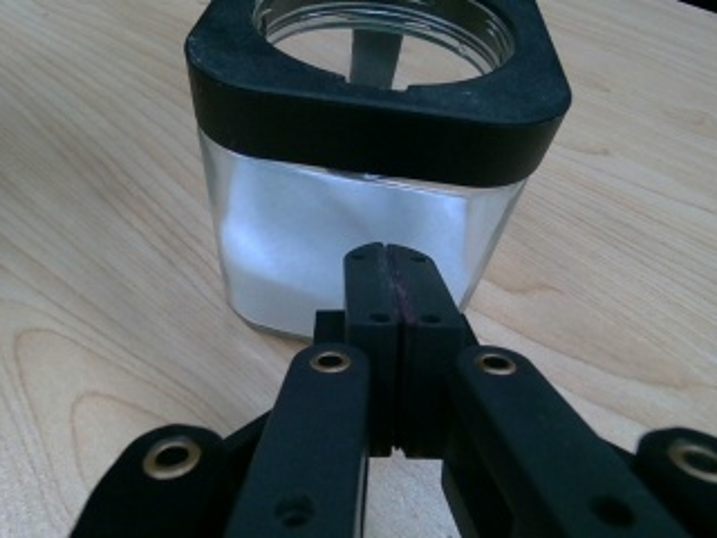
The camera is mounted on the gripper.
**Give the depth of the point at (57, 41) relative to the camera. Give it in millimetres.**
The point at (57, 41) sits about 239 millimetres away.

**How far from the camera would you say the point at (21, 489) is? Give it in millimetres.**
109 millimetres, roughly.

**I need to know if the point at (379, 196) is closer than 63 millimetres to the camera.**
no

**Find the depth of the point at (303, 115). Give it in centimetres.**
Close to 8.1 centimetres.

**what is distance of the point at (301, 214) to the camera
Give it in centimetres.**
It's roughly 10.4 centimetres from the lens.

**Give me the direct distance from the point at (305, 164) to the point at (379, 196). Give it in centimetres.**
That's roughly 1.6 centimetres.

